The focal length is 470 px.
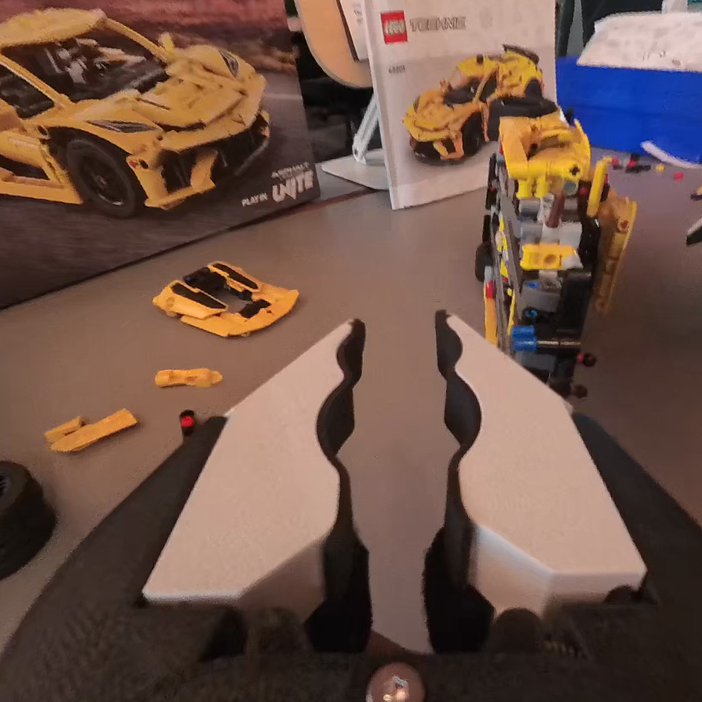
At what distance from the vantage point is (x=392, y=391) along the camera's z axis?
276mm

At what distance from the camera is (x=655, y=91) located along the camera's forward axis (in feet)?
1.832

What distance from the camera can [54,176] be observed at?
0.409 metres

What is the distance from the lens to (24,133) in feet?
1.275

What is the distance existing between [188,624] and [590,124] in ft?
2.578

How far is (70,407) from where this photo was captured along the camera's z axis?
0.993ft

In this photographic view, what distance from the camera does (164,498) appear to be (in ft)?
0.263

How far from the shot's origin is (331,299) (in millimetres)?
376

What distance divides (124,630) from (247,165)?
0.499 m

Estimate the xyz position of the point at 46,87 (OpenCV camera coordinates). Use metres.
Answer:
(-0.219, -0.193, 0.389)

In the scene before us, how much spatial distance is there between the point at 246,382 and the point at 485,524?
0.245 metres

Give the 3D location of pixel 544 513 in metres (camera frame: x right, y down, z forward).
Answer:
(0.031, 0.026, 0.070)

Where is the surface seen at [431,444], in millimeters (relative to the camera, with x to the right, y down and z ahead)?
(44, 49, 238)

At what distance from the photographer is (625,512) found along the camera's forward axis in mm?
69

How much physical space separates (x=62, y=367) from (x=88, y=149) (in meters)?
0.189

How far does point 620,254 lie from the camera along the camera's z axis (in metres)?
0.215
